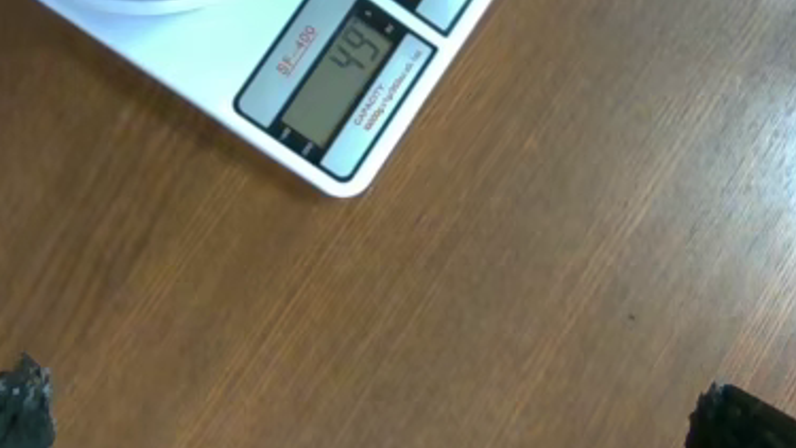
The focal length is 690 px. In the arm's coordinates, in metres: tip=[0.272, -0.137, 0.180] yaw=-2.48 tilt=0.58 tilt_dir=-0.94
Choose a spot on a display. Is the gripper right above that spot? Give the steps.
Display: at (359, 52)
Where the gripper would land: (371, 313)
Gap right in the picture ≈ -0.005 m
Gap up in the picture ≈ 0.106 m
Picture right, in the arm's axes = (cos(yaw), sin(yaw)) = (cos(-2.48), sin(-2.48)) = (-0.789, -0.614)
Picture up, in the arm's axes = (-sin(yaw), cos(yaw)) = (0.614, -0.789)
Move = gap right × picture right + gap up × picture up = -0.005 × (-0.789, -0.614) + 0.106 × (0.614, -0.789) = (0.069, -0.081) m
Target = tip + move = (0.272, -0.137) + (0.069, -0.081) = (0.341, -0.218) m
Distance to move = √(0.069² + (-0.081)²) = 0.106 m
Lined up (within 0.02 m)? 0.106 ≥ 0.02, so no
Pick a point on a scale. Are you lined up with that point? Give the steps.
Scale: at (306, 52)
Where the gripper would land: (371, 313)
Gap right in the picture ≈ -0.027 m
Gap up in the picture ≈ 0.104 m
Picture right, in the arm's axes = (cos(yaw), sin(yaw)) = (cos(-2.48), sin(-2.48)) = (-0.789, -0.614)
Picture up, in the arm's axes = (-sin(yaw), cos(yaw)) = (0.614, -0.789)
Move = gap right × picture right + gap up × picture up = -0.027 × (-0.789, -0.614) + 0.104 × (0.614, -0.789) = (0.085, -0.065) m
Target = tip + move = (0.272, -0.137) + (0.085, -0.065) = (0.357, -0.202) m
Distance to move = √(0.085² + (-0.065)²) = 0.107 m
Lined up (within 0.02 m)? 0.107 ≥ 0.02, so no
